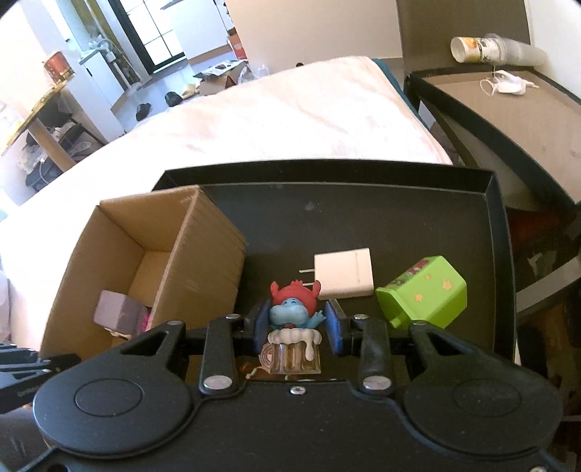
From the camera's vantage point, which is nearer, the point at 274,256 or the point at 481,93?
the point at 274,256

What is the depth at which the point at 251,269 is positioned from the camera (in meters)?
0.258

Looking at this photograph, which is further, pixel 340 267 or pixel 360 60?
pixel 360 60

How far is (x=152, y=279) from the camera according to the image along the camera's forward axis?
0.272 metres

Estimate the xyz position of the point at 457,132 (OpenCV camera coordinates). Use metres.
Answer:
(0.232, -0.159, 0.322)

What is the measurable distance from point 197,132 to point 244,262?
31.5 centimetres

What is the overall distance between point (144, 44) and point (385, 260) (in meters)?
3.539

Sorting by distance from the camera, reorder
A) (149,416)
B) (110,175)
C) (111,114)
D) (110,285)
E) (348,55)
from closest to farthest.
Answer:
(149,416) < (110,285) < (110,175) < (348,55) < (111,114)

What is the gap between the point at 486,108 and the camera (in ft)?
1.097

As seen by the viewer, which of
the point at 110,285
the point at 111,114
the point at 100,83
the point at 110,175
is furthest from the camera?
the point at 100,83

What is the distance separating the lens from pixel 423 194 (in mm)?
249

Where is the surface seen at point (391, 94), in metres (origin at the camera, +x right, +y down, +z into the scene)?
(0.139, -0.219, 0.344)

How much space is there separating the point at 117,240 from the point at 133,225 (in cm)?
3.3

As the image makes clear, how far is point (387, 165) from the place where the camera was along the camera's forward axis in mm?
245

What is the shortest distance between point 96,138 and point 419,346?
81.68 inches

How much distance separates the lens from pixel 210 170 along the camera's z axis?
323 mm

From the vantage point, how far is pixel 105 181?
46.4 cm

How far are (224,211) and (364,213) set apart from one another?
0.162m

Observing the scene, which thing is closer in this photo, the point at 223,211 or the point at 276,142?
the point at 223,211

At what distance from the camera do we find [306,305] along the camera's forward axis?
5.08 inches

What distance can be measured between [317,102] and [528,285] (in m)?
0.543

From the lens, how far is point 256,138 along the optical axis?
0.381 meters

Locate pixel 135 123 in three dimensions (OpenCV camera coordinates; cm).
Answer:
(-127.4, -92.2, 168.7)
